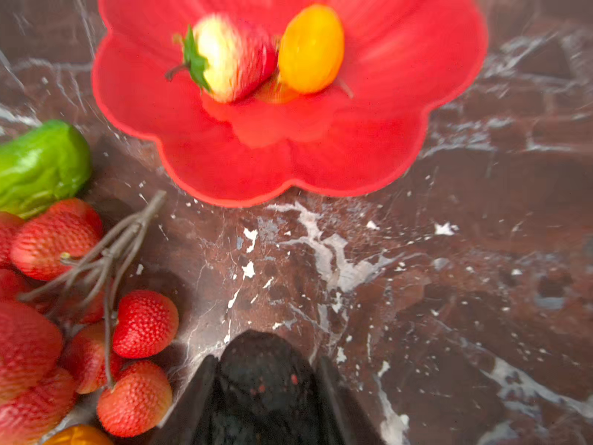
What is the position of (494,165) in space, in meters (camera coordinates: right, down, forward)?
(0.145, -0.040, 0.208)

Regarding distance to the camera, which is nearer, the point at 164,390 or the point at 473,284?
the point at 164,390

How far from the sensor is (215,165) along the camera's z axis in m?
0.163

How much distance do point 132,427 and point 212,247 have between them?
109 millimetres

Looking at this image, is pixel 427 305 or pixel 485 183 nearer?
pixel 427 305

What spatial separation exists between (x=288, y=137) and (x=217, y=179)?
0.246 ft

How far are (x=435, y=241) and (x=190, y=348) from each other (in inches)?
7.40

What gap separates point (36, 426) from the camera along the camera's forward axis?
10.3cm

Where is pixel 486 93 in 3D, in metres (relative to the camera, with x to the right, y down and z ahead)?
(0.147, -0.095, 0.220)

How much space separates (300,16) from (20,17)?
0.924 feet

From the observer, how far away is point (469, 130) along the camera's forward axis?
213 millimetres

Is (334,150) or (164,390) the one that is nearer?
(164,390)

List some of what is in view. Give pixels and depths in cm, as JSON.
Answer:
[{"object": "dark bumpy avocado", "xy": [256, 392], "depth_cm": 7.9}]

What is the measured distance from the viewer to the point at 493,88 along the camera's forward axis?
22.1cm

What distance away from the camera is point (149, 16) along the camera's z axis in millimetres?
183

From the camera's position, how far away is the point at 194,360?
6.55 inches

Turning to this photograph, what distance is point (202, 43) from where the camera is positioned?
0.160m

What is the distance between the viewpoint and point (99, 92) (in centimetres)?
14.6
